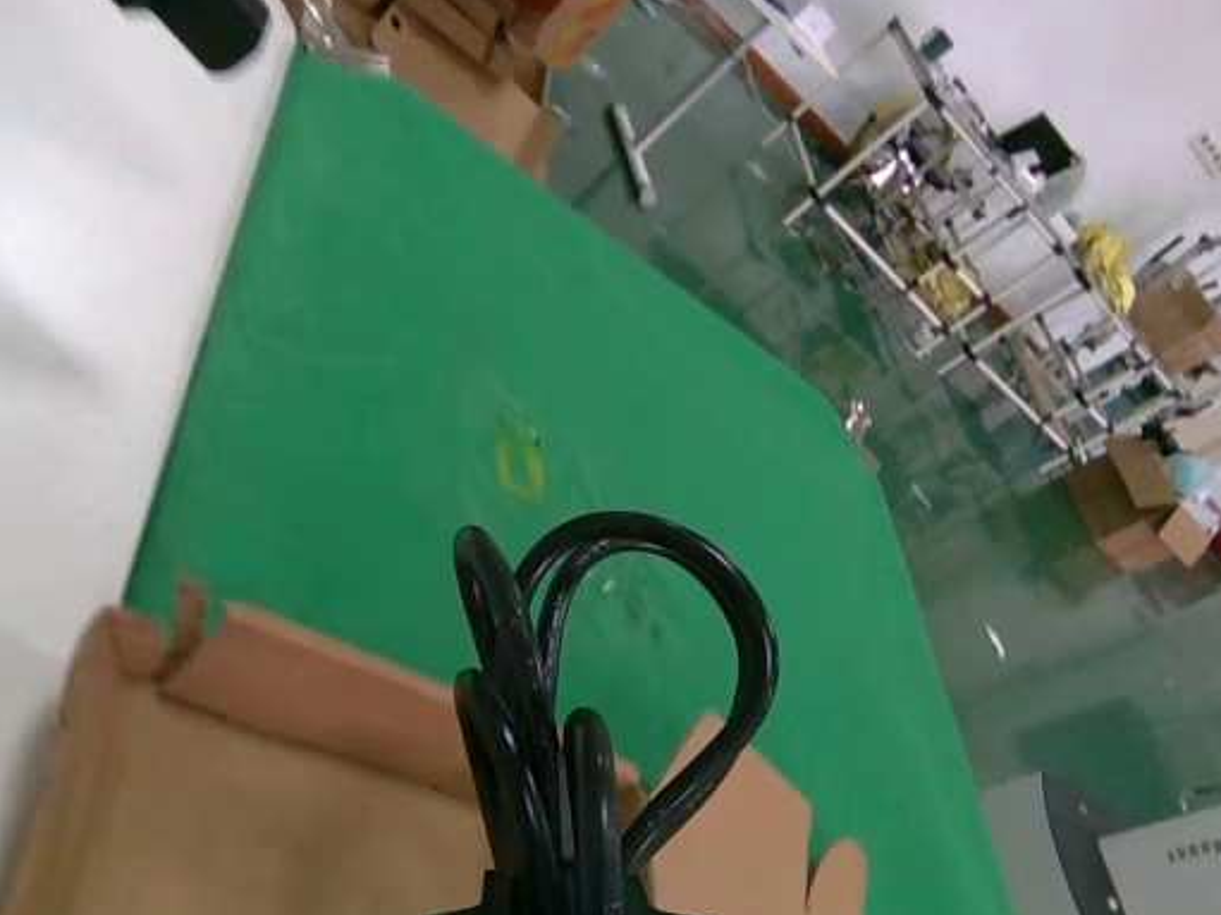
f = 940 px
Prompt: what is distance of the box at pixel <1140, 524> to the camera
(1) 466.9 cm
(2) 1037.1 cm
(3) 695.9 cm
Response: 1

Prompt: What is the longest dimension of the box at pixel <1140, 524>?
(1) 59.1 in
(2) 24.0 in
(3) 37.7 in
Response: 2

